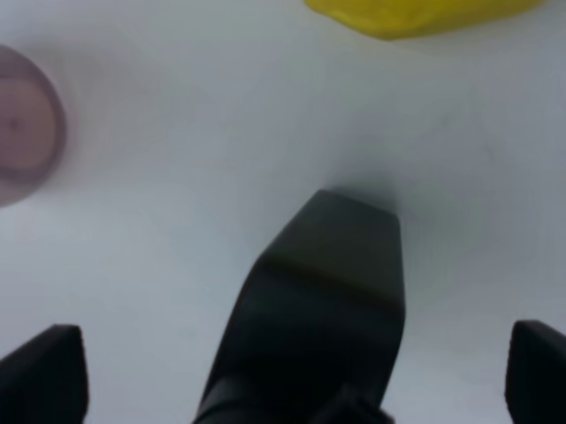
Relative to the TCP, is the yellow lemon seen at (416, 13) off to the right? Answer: Yes.
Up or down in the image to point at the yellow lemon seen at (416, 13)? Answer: Up.
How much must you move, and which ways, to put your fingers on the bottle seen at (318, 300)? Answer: Right by 0.3 cm / up by 1.6 cm / back by 0.4 cm.
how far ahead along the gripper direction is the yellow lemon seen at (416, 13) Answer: 5.0 cm.
